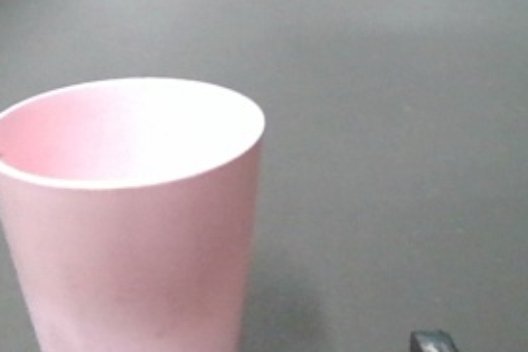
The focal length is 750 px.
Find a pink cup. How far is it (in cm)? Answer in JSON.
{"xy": [157, 270], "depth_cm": 18.0}
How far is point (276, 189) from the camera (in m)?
0.341
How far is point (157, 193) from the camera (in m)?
0.170
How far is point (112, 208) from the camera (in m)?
0.170
